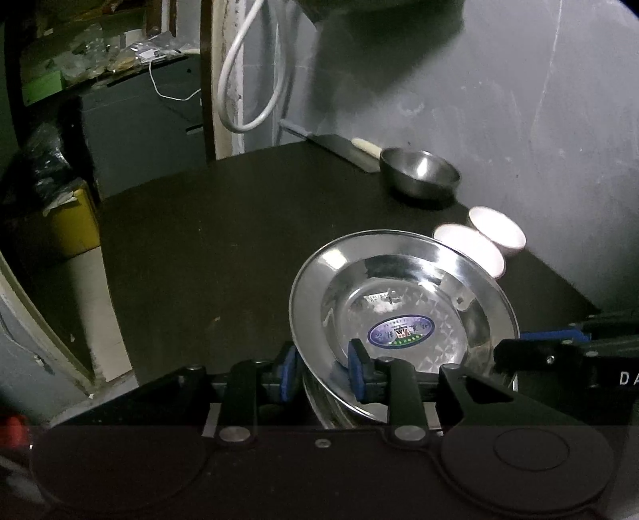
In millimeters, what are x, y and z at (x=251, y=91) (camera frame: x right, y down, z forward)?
(-179, -439, 623)

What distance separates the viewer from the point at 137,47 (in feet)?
2.344

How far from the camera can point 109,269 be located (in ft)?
0.834

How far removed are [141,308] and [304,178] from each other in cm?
29.2

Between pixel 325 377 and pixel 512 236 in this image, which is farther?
pixel 512 236

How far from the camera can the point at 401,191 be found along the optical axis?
0.392 metres

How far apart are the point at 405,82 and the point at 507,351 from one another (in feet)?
1.464

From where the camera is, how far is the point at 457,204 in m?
0.429

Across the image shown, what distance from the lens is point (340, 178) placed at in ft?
1.421

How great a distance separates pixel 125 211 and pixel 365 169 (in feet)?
1.218

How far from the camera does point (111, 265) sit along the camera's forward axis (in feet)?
0.848

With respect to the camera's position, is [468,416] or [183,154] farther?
[183,154]

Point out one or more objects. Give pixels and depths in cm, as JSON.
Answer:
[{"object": "steel plate", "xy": [403, 304], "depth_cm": 20.1}, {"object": "worktop", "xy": [223, 240], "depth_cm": 30.4}]

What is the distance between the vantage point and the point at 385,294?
20.5 centimetres

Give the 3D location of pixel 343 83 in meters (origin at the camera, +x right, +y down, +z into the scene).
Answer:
(0.039, -0.367, 0.502)

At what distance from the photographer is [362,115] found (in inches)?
19.96

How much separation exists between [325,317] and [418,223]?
243 millimetres

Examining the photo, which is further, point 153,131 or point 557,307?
point 153,131
